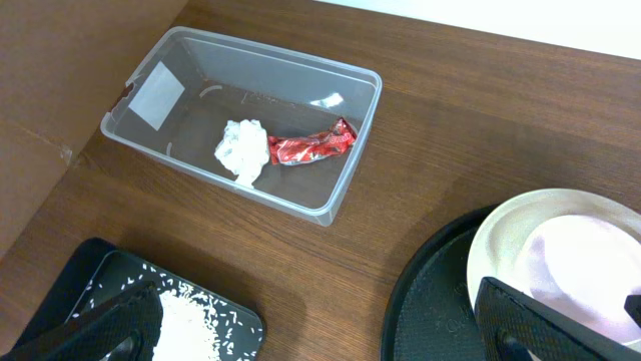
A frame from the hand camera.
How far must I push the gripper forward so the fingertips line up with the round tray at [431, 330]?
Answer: About 17.5cm
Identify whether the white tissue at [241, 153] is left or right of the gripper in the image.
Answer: Left
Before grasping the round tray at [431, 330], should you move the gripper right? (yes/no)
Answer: Yes
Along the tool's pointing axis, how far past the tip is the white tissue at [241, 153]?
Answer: About 33.3cm
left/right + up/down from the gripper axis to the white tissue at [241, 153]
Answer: 10.5cm to the left; 8.5cm down
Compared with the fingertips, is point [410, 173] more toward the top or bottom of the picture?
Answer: Top
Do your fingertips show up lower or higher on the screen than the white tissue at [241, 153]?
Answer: Lower
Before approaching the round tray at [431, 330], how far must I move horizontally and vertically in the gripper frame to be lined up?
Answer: 12.0cm to the right; 22.9cm down
